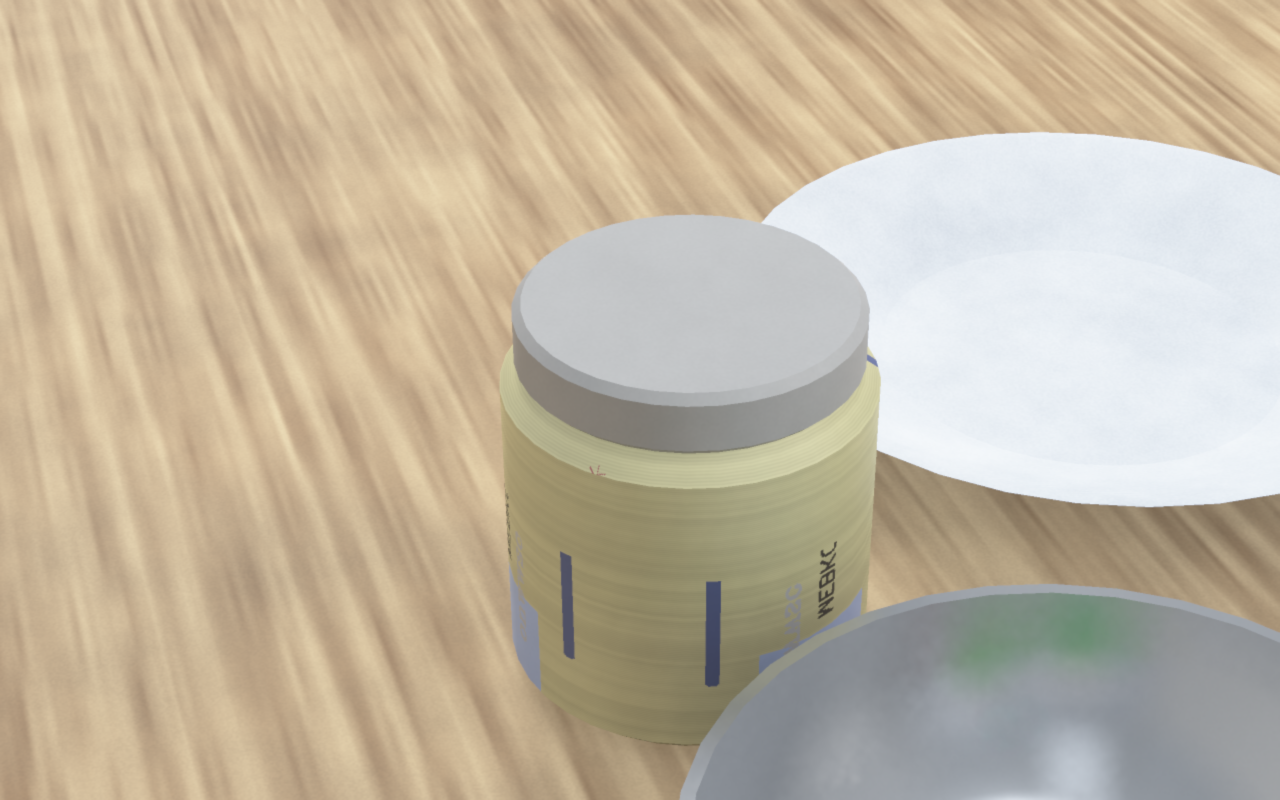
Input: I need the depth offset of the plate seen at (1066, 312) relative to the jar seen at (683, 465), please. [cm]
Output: 19.1
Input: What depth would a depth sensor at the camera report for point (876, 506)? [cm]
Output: 57.1
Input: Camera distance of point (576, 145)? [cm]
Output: 74.0
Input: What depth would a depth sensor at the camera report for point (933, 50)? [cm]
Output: 79.9
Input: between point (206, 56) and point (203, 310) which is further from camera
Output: point (206, 56)
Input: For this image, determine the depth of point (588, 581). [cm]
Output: 47.1
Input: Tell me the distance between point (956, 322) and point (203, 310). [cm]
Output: 22.2
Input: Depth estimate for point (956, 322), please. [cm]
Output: 63.7
